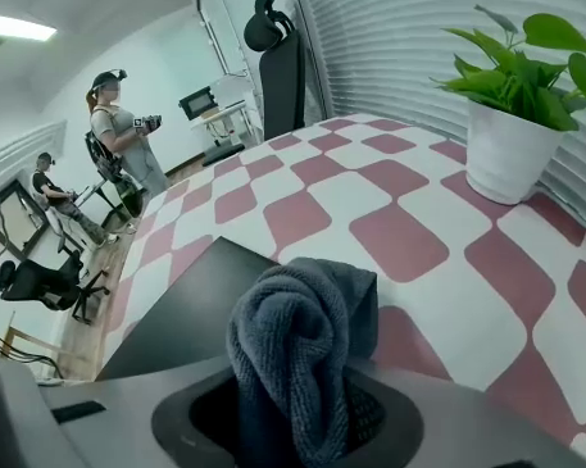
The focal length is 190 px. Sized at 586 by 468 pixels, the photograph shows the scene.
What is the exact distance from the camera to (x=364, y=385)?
0.203 feet

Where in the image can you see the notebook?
(195, 307)

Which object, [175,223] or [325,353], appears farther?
[175,223]

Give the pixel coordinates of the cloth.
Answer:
(304, 342)

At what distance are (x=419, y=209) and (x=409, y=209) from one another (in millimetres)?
11

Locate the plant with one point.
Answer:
[521,91]

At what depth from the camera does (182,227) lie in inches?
10.82

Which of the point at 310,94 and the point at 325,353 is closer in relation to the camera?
the point at 325,353

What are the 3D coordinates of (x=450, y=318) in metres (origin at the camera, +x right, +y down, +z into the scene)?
(0.107, 0.054, 0.102)

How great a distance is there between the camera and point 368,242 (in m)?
0.166

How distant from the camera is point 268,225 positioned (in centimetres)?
22.0

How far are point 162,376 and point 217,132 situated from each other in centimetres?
293.6

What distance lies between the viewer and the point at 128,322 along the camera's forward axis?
167 millimetres

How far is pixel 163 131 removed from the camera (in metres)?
2.762

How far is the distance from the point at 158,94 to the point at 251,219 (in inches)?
148.66

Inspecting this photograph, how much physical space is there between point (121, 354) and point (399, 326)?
0.244 m

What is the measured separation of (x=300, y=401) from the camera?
0.060 meters

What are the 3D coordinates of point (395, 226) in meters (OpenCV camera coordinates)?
(0.097, -0.009, 0.171)

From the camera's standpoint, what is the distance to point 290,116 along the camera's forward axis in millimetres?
578

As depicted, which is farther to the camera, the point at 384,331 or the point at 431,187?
the point at 431,187
